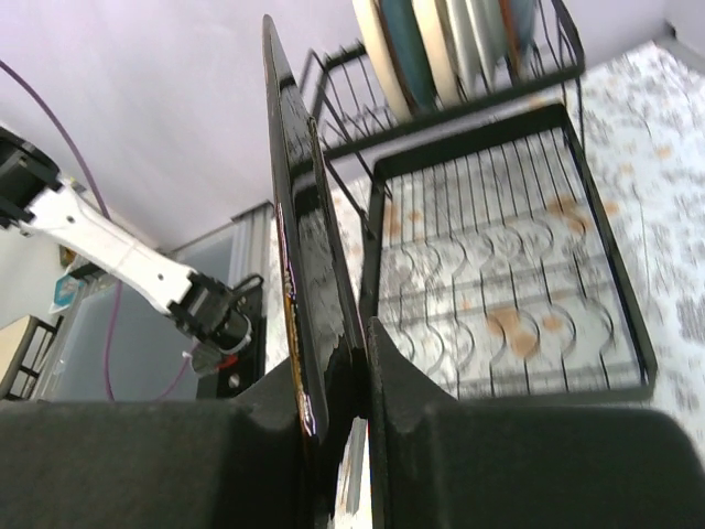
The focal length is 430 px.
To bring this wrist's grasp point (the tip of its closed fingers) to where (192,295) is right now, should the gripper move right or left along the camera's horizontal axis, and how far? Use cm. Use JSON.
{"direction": "left", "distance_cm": 21.5}

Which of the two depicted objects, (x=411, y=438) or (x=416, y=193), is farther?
(x=416, y=193)

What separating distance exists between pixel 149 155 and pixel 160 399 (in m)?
0.429

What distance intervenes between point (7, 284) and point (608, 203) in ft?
8.521

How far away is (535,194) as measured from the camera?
58.1 cm

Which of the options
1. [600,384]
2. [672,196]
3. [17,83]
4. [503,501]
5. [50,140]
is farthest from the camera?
[50,140]

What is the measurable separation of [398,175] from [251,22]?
1.034 feet

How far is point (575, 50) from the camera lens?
13.63 inches

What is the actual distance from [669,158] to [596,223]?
142mm

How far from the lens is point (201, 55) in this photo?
0.660m

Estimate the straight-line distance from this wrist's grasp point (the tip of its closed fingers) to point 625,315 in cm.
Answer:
39.0

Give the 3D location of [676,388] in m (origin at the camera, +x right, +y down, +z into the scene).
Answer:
(0.298, 0.109, 0.393)

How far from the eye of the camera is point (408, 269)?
1.952 ft

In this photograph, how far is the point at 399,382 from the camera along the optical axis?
0.289 ft

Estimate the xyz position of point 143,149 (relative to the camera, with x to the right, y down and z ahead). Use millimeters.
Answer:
(-375, -215, 771)

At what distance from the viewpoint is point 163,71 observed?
67.3cm

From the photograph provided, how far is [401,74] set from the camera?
0.362 meters

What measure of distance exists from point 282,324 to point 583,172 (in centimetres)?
46.1

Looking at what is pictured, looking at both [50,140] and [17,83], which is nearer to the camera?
[17,83]

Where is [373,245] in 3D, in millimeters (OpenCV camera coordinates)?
(30, -34, 611)

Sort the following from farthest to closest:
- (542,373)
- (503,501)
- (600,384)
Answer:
(542,373) → (600,384) → (503,501)

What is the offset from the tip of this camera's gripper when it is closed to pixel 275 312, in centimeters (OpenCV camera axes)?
(-12.2, 5.0, 54.5)

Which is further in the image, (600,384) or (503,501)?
(600,384)

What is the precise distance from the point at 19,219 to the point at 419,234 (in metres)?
0.492

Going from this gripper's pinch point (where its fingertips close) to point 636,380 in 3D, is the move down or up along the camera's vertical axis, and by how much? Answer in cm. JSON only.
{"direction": "down", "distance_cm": 8.5}

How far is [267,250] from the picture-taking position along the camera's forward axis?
803 millimetres

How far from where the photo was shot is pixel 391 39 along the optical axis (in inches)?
13.42
